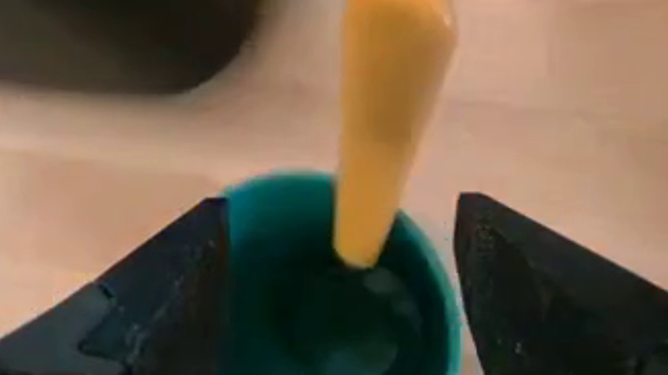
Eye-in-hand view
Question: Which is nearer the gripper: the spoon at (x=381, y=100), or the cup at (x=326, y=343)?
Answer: spoon

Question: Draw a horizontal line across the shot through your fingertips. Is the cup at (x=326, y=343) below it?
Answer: yes

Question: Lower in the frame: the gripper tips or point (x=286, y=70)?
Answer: the gripper tips

